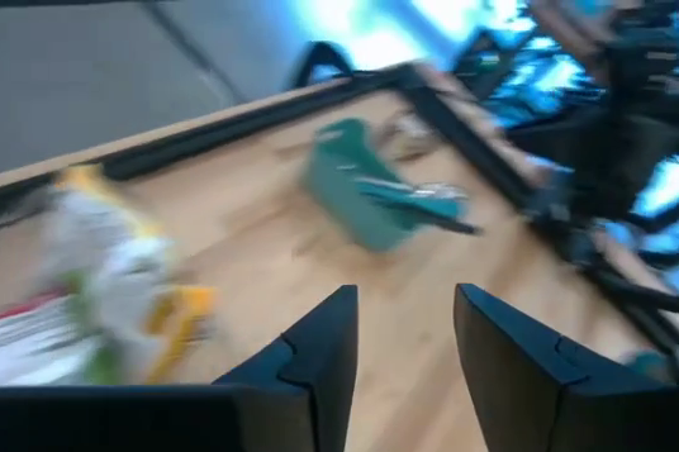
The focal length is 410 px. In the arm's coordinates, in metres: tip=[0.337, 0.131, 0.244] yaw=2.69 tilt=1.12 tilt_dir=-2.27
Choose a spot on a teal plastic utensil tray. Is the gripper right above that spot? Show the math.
Teal plastic utensil tray: at (379, 227)
Where the gripper would land: below the picture
Gap right in the picture ≈ 0.097 m
Gap up in the picture ≈ 0.227 m
Picture right, in the arm's axes = (cos(yaw), sin(yaw)) = (cos(2.69), sin(2.69)) = (-0.900, 0.436)
Picture up, in the arm's axes = (-sin(yaw), cos(yaw)) = (-0.436, -0.900)
Move = gap right × picture right + gap up × picture up = 0.097 × (-0.900, 0.436) + 0.227 × (-0.436, -0.900) = (-0.186, -0.162) m
Goal = tip + move = (0.337, 0.131) + (-0.186, -0.162) = (0.151, -0.031) m
Distance to move = √((-0.186)² + (-0.162)²) = 0.247 m
Lined up (within 0.02 m)? 0.247 ≥ 0.02, so no
